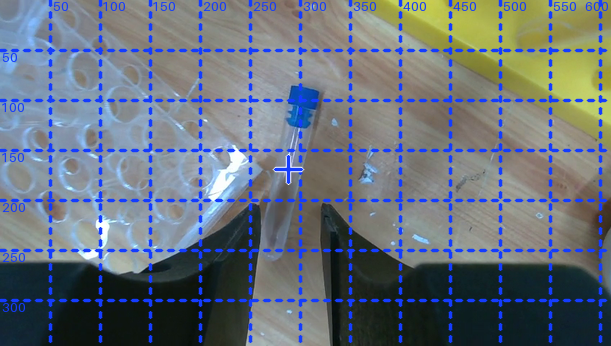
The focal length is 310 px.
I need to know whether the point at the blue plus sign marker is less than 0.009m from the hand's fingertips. No.
